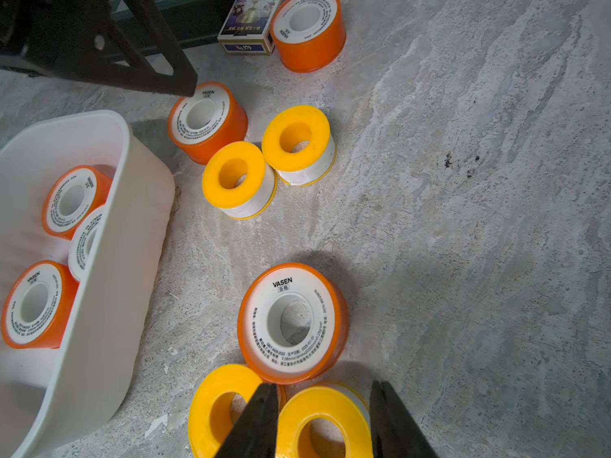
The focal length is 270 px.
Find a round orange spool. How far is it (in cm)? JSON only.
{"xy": [207, 119], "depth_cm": 26.6}
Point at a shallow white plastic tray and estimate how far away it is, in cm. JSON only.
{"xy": [9, 403], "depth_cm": 23.3}
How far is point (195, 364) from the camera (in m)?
0.204
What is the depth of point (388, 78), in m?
0.237
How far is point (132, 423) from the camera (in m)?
0.203
